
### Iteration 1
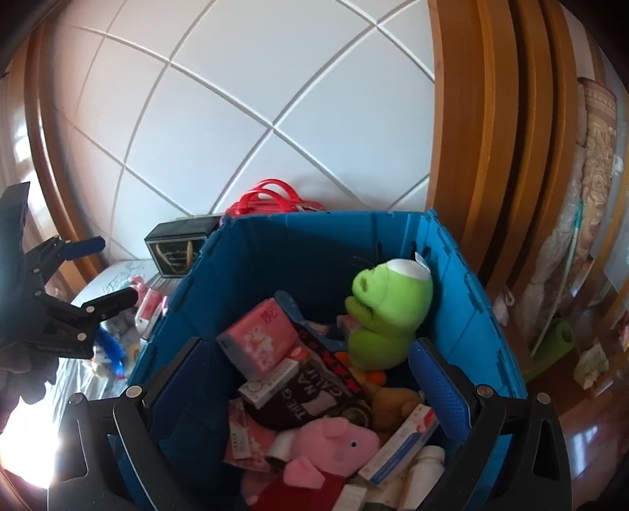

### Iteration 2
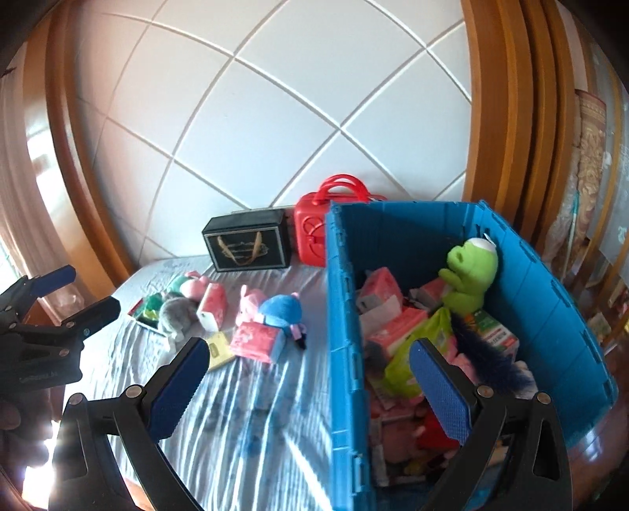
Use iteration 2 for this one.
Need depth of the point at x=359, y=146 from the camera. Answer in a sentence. The depth is 70.0 centimeters.
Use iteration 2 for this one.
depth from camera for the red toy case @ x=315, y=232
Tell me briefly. Roughly 73.1 centimeters.
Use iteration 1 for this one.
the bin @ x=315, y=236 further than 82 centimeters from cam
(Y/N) N
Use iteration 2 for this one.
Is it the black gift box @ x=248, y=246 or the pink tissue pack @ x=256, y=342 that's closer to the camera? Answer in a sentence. It's the pink tissue pack.
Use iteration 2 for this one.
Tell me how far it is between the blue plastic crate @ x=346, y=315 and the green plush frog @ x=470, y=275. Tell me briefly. Around 31.7 centimeters.
